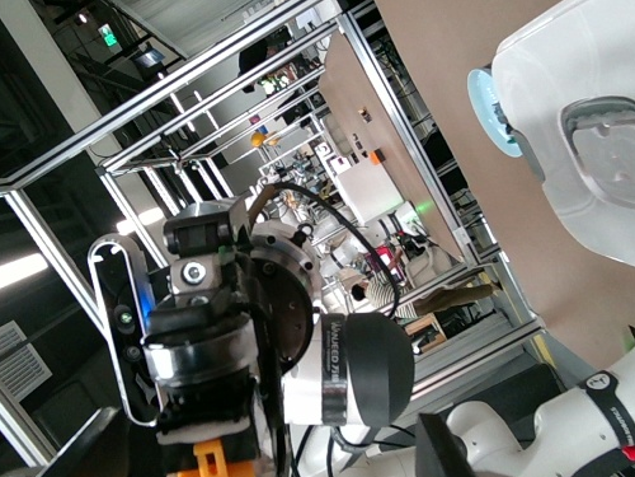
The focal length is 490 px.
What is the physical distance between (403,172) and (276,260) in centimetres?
231.1

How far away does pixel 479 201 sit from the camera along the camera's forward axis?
1.435 meters

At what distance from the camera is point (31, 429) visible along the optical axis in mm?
1004

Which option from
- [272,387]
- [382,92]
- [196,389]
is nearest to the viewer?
[196,389]

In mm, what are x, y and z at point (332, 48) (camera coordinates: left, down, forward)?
(-74, -965, 2514)

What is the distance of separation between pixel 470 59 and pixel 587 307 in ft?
1.924

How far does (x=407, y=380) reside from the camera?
1.252 feet

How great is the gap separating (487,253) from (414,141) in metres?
0.602

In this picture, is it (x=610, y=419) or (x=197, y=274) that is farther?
(x=610, y=419)

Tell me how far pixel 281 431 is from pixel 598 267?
87.9cm

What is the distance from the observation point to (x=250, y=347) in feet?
0.509

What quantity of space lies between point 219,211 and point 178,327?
45 millimetres

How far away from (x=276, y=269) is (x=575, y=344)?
1.271 metres

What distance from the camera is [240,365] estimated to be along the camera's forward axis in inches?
5.88

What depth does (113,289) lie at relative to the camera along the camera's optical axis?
246 millimetres

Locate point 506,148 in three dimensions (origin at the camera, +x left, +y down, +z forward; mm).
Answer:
(-373, -178, 978)

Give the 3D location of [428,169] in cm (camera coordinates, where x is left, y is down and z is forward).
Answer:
(-48.5, -29.9, 216.1)

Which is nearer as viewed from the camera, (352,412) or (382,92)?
(352,412)

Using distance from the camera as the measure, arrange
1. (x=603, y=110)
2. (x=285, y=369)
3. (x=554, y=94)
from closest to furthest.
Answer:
(x=285, y=369), (x=603, y=110), (x=554, y=94)

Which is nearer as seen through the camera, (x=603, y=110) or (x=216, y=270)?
(x=216, y=270)

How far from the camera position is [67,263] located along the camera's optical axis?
4.804ft

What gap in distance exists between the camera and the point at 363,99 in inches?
97.37

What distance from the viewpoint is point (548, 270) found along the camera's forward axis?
3.899 ft
